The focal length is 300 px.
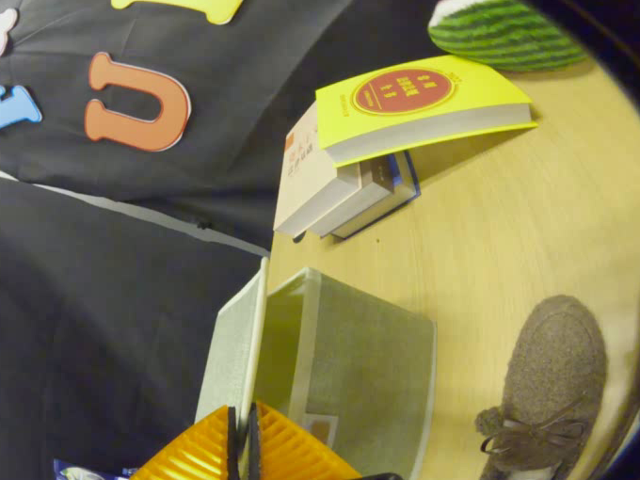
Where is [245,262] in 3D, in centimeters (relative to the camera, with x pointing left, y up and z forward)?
(26.5, -8.9, 105.5)

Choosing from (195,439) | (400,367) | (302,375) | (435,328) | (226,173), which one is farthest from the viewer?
(226,173)

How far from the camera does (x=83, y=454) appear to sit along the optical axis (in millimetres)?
431

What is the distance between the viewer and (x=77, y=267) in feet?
2.282

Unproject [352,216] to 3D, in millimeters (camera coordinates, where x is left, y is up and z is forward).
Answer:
(-47, 39, 429)

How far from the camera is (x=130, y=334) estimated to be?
0.710 meters

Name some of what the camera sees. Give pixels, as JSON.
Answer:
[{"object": "worktop", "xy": [519, 218]}, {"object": "watermelon toy", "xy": [500, 30]}]

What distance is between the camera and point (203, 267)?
3.120 feet

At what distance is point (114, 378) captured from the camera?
0.619m

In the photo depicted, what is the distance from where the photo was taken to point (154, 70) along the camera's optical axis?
48.8 centimetres

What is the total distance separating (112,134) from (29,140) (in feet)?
1.145

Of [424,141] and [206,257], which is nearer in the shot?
[424,141]

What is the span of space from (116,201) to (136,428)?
843mm

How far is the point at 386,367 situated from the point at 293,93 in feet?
1.940

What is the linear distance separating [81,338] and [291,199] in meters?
0.749

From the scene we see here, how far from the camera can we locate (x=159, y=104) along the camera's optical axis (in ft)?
1.869

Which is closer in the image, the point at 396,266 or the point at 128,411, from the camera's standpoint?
the point at 396,266

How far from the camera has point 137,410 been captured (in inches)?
24.17
